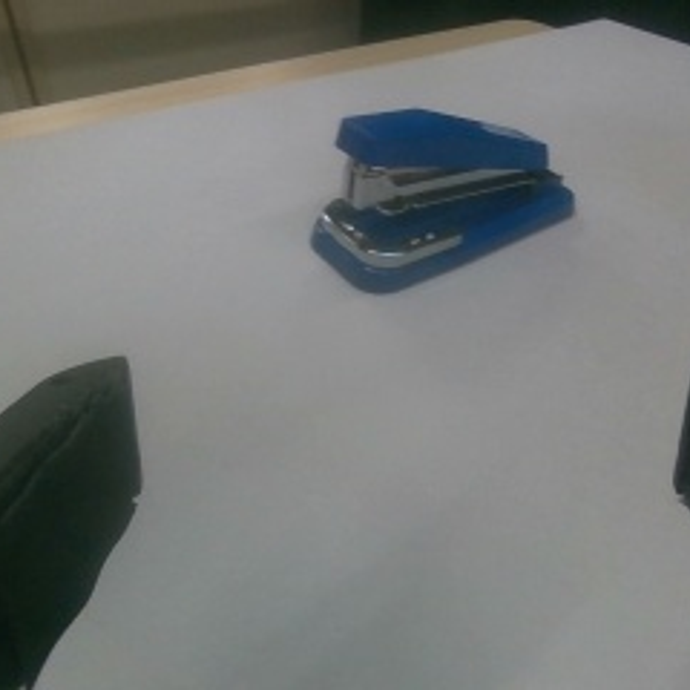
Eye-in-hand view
### How wide does the hand have to open to take the stapler at pixel <455, 188>?
Roughly 69 millimetres.

